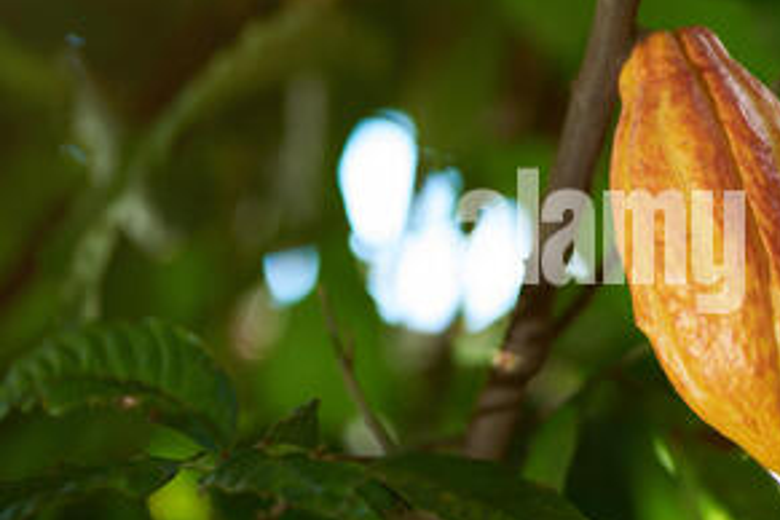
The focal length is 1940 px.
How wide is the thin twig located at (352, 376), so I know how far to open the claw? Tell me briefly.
Roughly 0.5 cm.
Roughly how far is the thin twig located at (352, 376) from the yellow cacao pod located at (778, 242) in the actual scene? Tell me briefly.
Looks like 23.8 cm.
